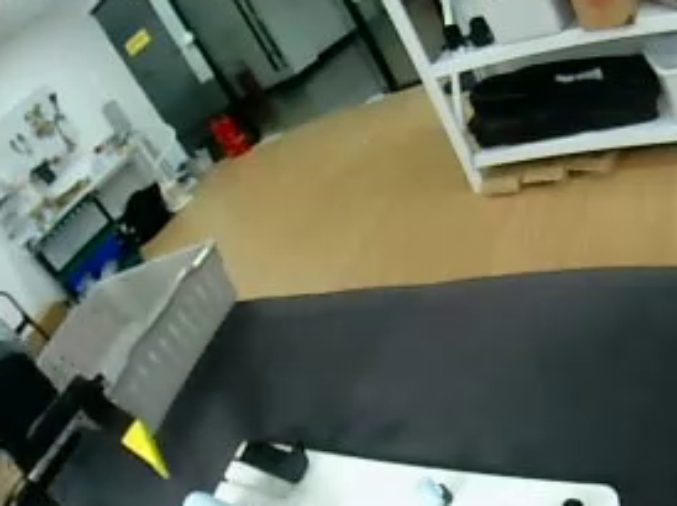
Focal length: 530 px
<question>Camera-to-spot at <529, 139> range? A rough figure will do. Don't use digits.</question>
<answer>six feet</answer>
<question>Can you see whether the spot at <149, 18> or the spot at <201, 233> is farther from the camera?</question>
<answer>the spot at <149, 18></answer>
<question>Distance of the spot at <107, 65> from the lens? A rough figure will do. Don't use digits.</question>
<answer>fifteen feet</answer>
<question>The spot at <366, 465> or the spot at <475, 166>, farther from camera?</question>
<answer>the spot at <475, 166></answer>
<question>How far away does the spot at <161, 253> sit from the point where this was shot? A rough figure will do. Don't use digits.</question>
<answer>thirteen feet</answer>
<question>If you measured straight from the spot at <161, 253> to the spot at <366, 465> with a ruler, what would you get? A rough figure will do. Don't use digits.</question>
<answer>twelve feet</answer>
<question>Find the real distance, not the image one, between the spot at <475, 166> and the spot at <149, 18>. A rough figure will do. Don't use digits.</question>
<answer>twelve feet</answer>
